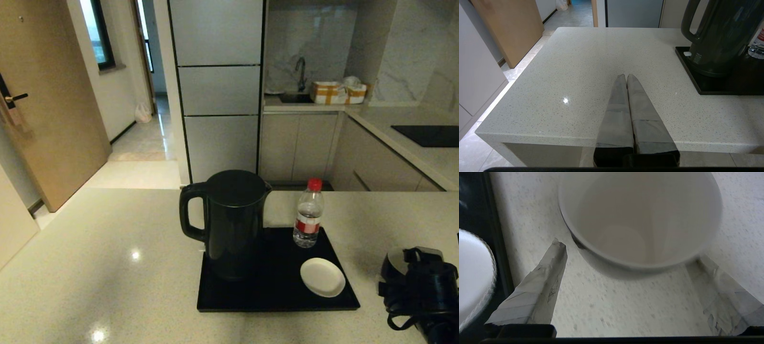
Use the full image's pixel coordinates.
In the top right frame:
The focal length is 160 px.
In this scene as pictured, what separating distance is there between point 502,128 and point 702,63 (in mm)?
540

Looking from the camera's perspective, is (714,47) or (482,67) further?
(482,67)

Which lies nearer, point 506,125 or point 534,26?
point 506,125

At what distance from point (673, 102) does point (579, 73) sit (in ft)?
0.924

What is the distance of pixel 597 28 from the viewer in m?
0.704

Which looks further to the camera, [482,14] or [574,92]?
[482,14]

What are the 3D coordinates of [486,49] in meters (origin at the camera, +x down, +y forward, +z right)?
(-0.329, 1.294, -1.048)

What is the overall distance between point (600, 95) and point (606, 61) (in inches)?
6.16

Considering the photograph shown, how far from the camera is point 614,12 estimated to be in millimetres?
1636

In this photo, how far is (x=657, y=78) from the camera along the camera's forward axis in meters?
0.456

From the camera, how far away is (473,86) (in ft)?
3.934

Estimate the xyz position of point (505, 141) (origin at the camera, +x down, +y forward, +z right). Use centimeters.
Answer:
(11.9, 34.8, -23.9)

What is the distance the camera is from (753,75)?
441mm

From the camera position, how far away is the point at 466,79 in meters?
1.146

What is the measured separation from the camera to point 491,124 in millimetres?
353

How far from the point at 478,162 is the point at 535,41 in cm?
162.5

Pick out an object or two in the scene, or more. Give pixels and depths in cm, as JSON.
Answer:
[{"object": "tray", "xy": [697, 83], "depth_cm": 42.1}]

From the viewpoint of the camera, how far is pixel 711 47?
40.4 cm
